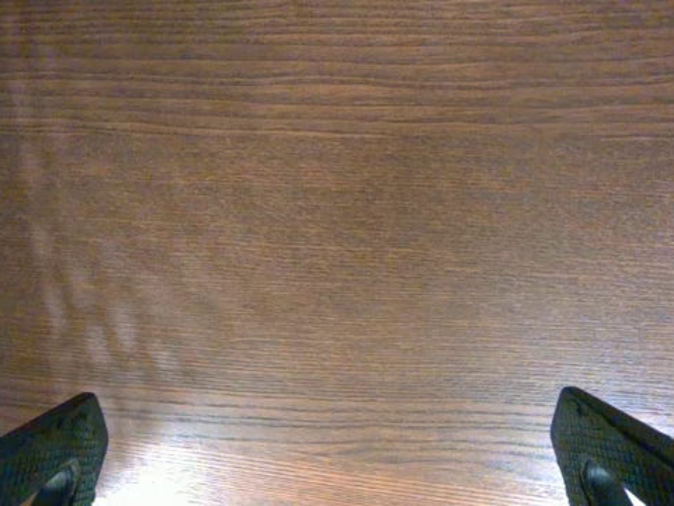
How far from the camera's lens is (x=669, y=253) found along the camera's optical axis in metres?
0.20

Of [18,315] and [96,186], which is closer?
[96,186]

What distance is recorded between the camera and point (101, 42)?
0.726 ft

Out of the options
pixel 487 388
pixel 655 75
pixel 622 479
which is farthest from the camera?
pixel 487 388

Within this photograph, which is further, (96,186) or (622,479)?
(96,186)

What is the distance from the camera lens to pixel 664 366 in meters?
0.21

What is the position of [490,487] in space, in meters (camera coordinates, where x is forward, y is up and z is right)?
(0.236, -0.122, 0.080)

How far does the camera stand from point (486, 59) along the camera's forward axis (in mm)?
196

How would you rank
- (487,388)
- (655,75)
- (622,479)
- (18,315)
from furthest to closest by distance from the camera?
(18,315) > (487,388) > (655,75) > (622,479)

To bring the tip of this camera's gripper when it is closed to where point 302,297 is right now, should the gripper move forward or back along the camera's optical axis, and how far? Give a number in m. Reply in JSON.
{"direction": "forward", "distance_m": 0.136}

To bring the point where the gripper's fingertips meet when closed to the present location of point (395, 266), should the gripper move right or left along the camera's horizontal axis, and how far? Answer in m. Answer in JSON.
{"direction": "right", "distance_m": 0.030}

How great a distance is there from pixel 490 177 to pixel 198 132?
0.14m

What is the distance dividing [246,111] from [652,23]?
6.90 inches

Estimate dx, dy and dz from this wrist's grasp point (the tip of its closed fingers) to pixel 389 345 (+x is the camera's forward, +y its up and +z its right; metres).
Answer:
(0.134, -0.012, 0.028)

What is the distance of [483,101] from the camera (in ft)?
0.65

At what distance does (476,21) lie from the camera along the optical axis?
0.19m

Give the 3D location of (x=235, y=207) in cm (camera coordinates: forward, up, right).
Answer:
(22.7, 2.3, -5.1)

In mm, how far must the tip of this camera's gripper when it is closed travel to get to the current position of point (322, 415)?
158

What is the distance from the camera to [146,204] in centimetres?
23.5

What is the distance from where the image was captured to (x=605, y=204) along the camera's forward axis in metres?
0.20

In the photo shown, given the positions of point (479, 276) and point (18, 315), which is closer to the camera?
point (479, 276)

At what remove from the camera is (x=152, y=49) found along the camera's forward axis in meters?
0.22

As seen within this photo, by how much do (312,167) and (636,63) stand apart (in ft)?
0.47

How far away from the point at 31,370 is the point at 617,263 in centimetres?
32.2

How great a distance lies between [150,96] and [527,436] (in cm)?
25.2

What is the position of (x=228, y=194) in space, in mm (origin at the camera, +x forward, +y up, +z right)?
(227, 29, -54)

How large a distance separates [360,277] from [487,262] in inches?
2.38
